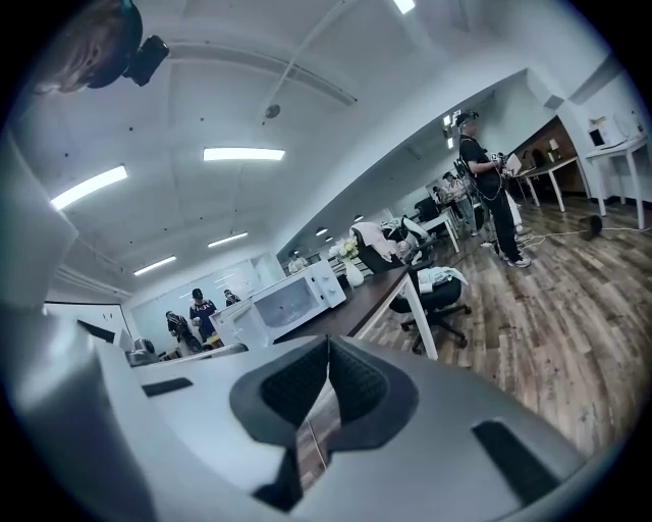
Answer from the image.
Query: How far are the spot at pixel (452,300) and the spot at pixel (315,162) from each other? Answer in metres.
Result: Around 3.73 m.
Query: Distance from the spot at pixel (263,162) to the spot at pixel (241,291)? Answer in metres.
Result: I get 4.13 m.
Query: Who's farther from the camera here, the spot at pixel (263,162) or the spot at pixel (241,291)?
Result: The spot at pixel (241,291) is deeper.
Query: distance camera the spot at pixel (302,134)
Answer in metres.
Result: It's 2.83 m away.
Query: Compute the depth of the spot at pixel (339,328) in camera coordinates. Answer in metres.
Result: 0.54 m from the camera.
